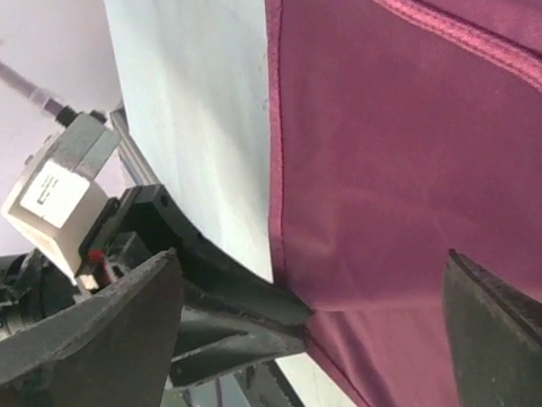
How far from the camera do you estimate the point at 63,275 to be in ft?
1.053

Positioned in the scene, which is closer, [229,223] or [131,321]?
[131,321]

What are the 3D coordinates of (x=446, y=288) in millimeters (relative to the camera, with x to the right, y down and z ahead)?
(44, 21, 139)

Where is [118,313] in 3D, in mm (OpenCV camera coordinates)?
(-27, 19, 102)

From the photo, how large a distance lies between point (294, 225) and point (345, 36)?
0.119 m

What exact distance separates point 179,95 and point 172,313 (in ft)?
1.148

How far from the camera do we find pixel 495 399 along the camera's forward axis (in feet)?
0.335

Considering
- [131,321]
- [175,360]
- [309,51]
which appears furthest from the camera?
[175,360]

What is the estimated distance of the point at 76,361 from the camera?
8.5cm

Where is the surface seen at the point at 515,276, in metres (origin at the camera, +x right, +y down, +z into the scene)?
(0.079, 0.024, 0.177)

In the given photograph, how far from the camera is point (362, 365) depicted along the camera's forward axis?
0.312 meters

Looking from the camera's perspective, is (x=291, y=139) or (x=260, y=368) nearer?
(x=291, y=139)

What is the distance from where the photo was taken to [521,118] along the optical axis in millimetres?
156

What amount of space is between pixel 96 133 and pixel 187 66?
0.543 ft

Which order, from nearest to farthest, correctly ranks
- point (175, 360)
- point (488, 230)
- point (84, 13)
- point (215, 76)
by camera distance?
point (488, 230) < point (175, 360) < point (215, 76) < point (84, 13)

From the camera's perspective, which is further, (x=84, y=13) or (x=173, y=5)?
(x=84, y=13)

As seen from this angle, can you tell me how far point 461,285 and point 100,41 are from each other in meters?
0.668

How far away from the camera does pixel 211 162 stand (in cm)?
44.6

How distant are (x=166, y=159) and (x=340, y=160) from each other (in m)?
0.359

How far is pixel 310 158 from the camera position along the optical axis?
27.0cm

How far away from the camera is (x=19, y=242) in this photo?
32.89 inches

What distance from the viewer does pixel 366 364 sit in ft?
1.014

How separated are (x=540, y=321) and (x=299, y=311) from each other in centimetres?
25.5
